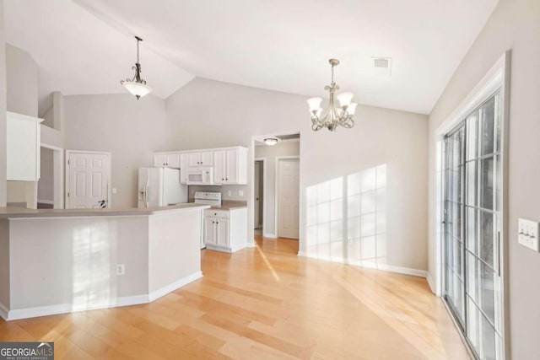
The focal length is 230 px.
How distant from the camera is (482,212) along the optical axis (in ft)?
5.69

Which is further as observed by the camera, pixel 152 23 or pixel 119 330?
pixel 152 23

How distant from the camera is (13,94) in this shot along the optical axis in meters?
3.75

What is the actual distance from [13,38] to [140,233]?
4.05m

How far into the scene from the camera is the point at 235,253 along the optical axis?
14.7ft

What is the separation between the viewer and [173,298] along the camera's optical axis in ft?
8.73

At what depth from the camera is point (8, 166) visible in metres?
3.14

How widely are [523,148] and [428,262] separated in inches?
113

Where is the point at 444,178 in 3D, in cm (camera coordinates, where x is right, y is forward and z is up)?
(211, 277, 2)

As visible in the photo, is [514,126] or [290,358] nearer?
[514,126]

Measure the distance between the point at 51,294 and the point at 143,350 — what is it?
1.33 meters

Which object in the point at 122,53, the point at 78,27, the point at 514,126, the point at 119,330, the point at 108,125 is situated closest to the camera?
the point at 514,126

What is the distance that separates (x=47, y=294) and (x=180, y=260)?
1286 mm

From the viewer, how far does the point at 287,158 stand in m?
5.65

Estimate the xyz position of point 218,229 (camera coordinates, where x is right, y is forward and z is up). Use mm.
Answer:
(-1031, 4605, -1005)

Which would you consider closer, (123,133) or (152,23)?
(152,23)

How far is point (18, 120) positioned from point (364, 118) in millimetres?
5130

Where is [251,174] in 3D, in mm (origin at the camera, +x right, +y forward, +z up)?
(-416, 4996, 111)

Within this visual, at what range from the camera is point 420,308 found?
2.50 meters

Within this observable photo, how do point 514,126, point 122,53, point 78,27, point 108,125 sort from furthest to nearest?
point 108,125 → point 122,53 → point 78,27 → point 514,126

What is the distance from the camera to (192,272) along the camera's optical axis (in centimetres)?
320

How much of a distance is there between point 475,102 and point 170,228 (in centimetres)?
323

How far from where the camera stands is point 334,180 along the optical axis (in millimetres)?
3979
